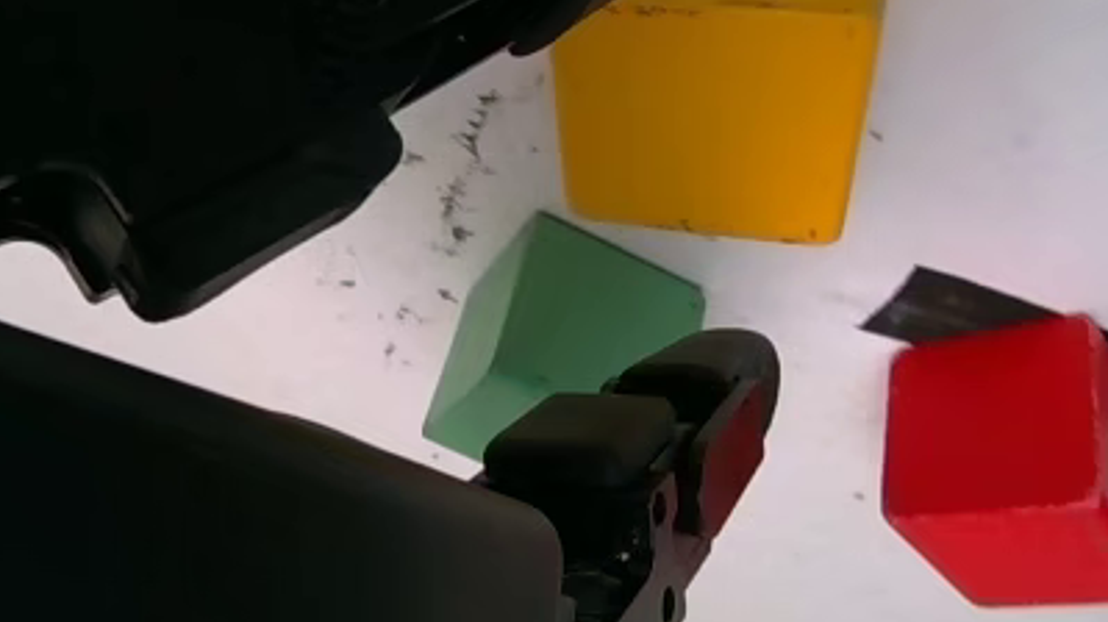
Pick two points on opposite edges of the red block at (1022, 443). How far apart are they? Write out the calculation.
Real size ≈ 6.4 cm
Edges: (1013, 329), (1036, 603)
Size in the image = √((1036 − 1013)² + (603 − 329)²) = 275 px
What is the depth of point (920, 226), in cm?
23.9
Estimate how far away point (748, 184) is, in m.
0.164
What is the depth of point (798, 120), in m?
0.152
